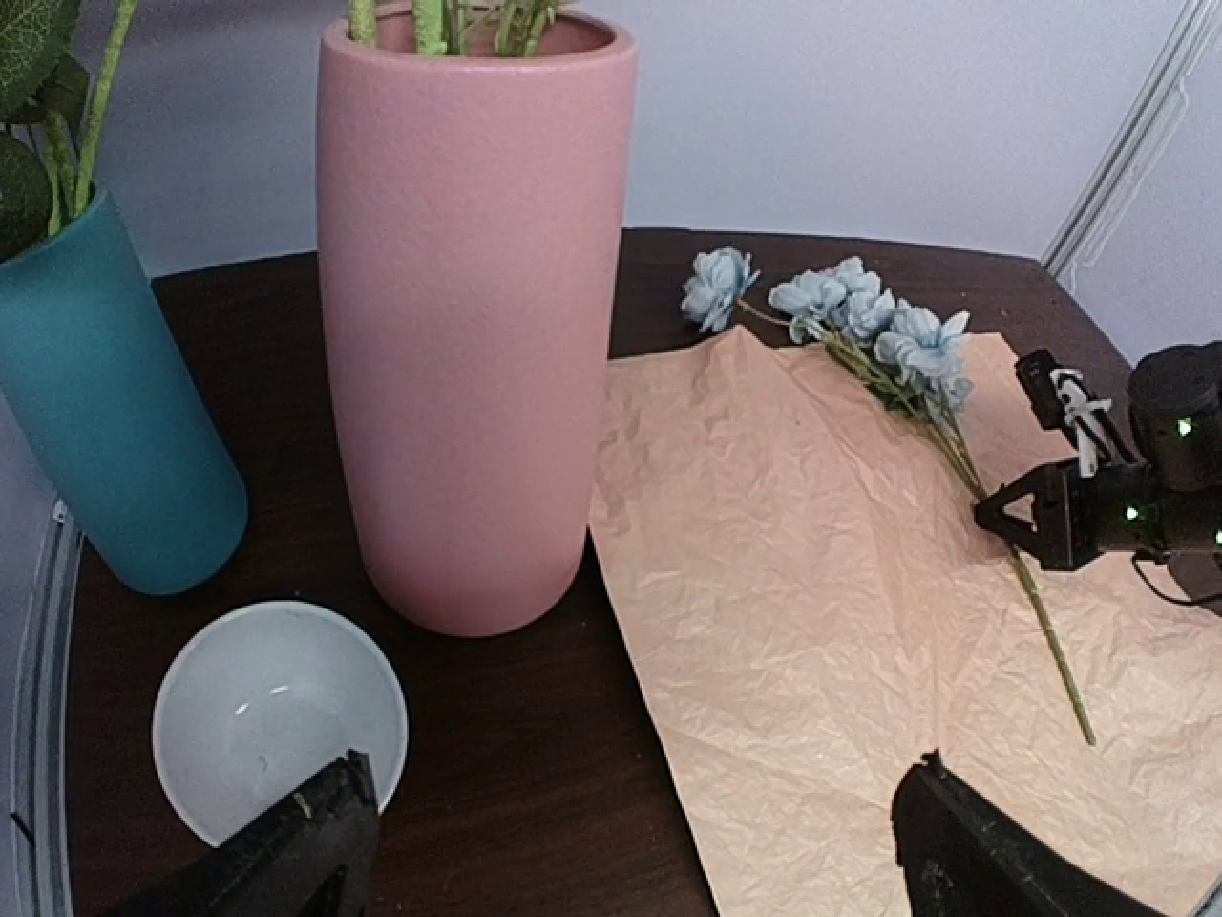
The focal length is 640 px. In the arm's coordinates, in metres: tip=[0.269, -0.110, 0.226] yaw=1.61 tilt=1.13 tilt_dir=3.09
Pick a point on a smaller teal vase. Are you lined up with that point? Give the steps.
Smaller teal vase: pixel (100, 392)
Going straight down, the gripper lands at: (553, 876)
Error right in the image ≈ -0.206 m
Error up in the image ≈ 0.130 m
Image right, in the arm's axes = (cos(yaw), sin(yaw)) = (cos(1.61), sin(1.61)) = (-0.039, 0.999)
Image up, in the arm's axes = (-sin(yaw), cos(yaw)) = (-0.999, -0.039)
Move = error right · image right + error up · image up = -0.206 · (-0.039, 0.999) + 0.130 · (-0.999, -0.039) = (-0.122, -0.211) m
Goal = tip + move = (0.269, -0.110) + (-0.122, -0.211) = (0.147, -0.321) m
Length of the move = √((-0.122)² + (-0.211)²) = 0.244 m
Lined up (within 0.02 m)? 0.244 ≥ 0.02, so no
